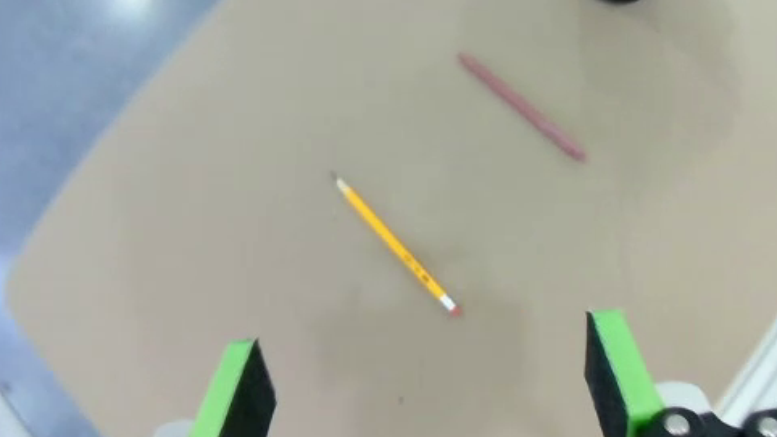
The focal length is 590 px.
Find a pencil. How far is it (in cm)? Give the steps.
Pixel: (473, 66)
Edge pixels: (460, 53), (584, 159)
Size in pixels = √((584 - 460)² + (159 - 53)²) = 163 px
Physical size ≈ 14.3 cm
Depth = focal length · physical size / size in pixels = 590 · 14.3 / 163 = 51.8 cm
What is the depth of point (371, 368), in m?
0.471
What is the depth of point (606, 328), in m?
0.128
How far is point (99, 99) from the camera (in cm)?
160.0
